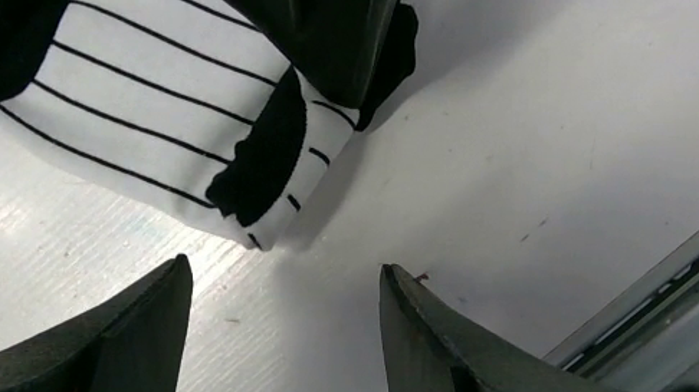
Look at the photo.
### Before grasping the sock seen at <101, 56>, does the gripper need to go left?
yes

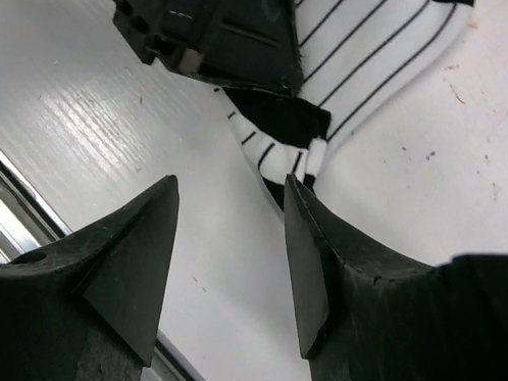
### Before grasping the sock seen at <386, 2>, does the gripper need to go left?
no

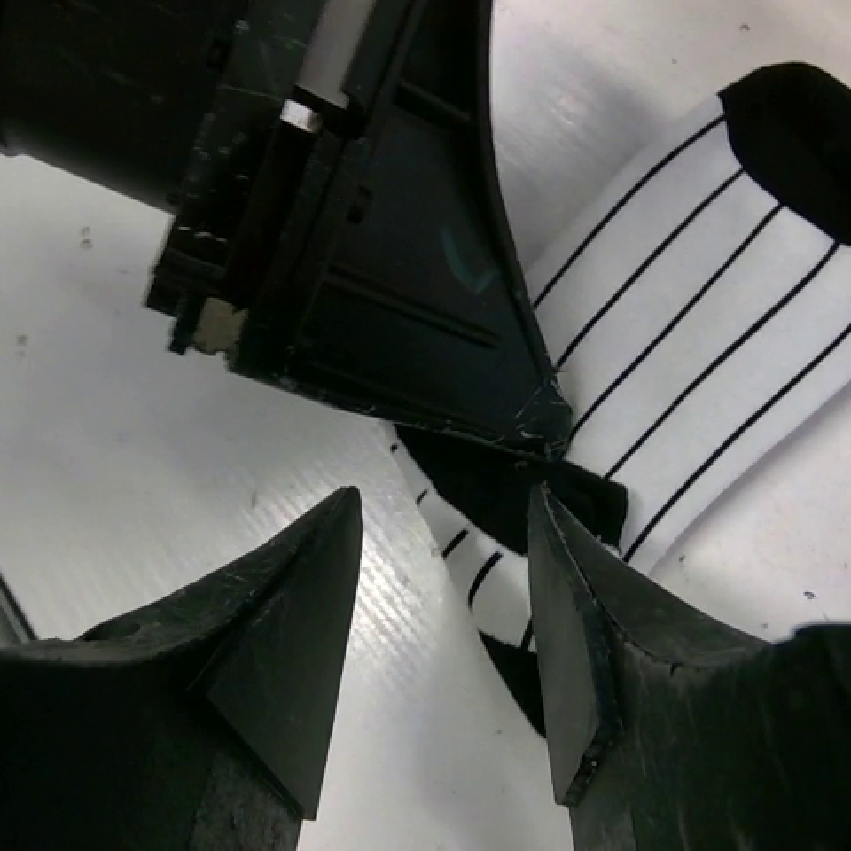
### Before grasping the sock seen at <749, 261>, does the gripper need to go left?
no

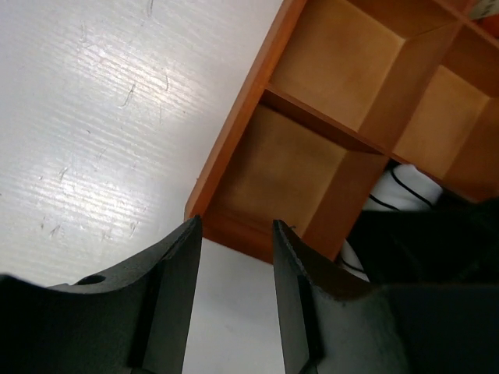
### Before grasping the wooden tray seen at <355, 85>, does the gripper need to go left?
no

